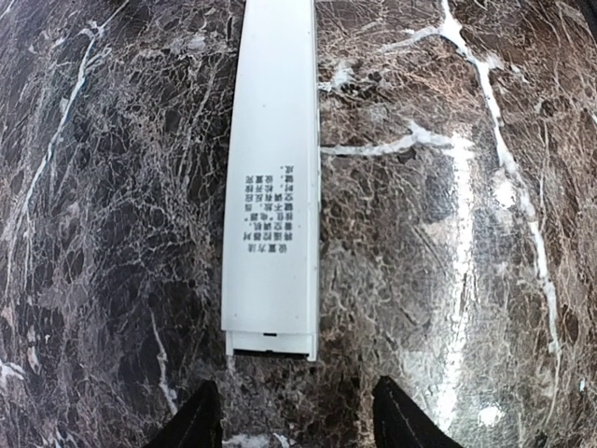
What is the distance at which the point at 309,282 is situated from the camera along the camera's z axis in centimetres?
9.1

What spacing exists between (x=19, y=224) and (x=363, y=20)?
8.99 inches

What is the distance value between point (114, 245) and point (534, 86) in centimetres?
21.8

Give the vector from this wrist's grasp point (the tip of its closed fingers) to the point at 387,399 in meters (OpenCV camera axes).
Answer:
(0.025, -0.005, -0.015)

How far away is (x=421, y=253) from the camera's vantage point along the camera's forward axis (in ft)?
0.38

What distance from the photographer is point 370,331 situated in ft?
0.37

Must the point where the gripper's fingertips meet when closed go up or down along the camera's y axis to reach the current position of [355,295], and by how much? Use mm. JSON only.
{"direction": "up", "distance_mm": 28}

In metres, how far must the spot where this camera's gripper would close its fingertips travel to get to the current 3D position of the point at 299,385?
0.02

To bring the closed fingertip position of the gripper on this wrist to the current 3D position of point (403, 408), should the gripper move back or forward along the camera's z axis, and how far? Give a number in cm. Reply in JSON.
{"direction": "back", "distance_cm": 2.2}

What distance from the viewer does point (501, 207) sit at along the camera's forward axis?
0.367 feet

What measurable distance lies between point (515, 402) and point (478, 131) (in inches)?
4.65

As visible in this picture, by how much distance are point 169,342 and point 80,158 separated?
109mm

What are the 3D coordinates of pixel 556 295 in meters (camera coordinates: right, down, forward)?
(0.114, 0.030, 0.102)

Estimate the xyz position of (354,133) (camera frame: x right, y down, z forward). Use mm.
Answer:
(26, -37, 126)

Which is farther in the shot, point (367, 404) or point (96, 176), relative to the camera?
point (96, 176)

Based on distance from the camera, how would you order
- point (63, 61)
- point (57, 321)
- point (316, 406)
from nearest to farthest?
1. point (316, 406)
2. point (57, 321)
3. point (63, 61)

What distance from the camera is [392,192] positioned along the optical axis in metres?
0.12

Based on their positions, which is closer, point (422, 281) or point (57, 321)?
point (422, 281)

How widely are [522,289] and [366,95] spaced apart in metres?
0.10

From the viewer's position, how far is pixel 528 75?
118 millimetres

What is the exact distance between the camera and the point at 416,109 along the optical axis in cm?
12.3

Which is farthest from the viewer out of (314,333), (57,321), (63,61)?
(63,61)

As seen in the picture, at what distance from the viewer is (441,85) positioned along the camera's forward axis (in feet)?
0.41

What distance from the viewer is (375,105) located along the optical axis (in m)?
0.13

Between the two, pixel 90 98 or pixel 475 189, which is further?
pixel 90 98

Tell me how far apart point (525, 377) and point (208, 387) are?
12.5 cm

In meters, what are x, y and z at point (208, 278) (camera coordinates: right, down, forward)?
(-0.033, 0.021, 0.125)
